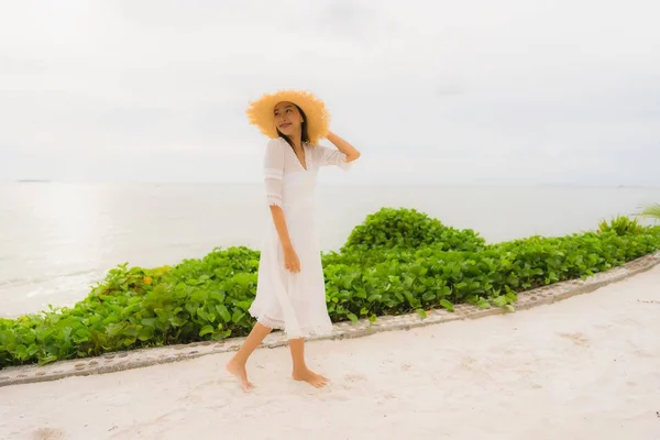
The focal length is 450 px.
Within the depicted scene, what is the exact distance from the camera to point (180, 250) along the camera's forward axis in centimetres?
2686

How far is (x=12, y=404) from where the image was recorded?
3.48 meters

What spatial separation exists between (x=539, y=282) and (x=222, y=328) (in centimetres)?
460

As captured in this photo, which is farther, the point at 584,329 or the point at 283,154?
the point at 584,329

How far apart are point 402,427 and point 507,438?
0.69 m

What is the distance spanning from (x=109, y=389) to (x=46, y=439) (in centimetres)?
65

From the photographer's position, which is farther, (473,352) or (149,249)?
(149,249)

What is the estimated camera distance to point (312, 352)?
436cm

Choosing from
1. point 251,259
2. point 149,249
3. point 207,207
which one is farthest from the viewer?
point 207,207

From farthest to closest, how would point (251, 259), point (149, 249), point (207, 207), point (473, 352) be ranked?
point (207, 207)
point (149, 249)
point (251, 259)
point (473, 352)

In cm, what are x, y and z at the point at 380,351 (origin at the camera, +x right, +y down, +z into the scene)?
(48, 127, 438)

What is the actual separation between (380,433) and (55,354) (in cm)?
310

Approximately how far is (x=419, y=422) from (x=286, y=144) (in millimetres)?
2217

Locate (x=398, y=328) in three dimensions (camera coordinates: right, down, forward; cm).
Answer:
(74, 117, 488)

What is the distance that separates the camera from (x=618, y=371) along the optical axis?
12.9ft

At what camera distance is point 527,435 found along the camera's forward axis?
3.01 meters

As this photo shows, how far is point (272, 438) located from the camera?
298 cm

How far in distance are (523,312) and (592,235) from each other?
502 centimetres

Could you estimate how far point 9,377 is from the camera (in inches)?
151

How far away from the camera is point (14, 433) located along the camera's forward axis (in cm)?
309

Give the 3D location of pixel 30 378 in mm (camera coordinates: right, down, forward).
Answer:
(-2529, 1341, 3811)

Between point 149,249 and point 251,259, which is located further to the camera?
point 149,249

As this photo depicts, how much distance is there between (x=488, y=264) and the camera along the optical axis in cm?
616
